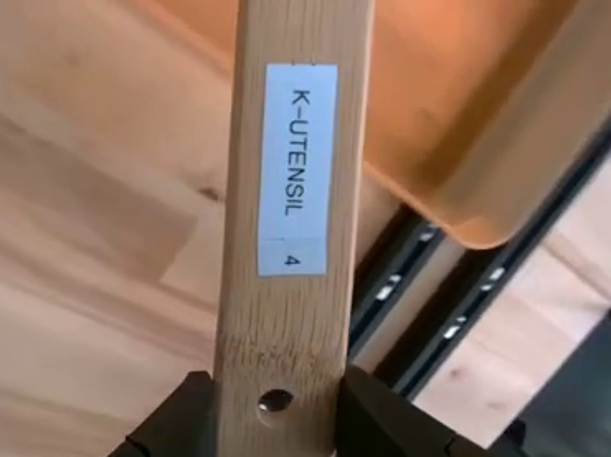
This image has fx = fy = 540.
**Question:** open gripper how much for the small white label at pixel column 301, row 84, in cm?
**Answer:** Something like 1.2 cm.

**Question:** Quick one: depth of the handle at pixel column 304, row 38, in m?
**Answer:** About 0.087 m.

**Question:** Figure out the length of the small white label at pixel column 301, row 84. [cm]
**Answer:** Probably 3.5 cm.

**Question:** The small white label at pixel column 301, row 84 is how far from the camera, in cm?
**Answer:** Its depth is about 8.8 cm.

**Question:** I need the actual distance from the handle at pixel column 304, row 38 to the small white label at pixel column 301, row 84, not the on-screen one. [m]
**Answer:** Just about 0.007 m.

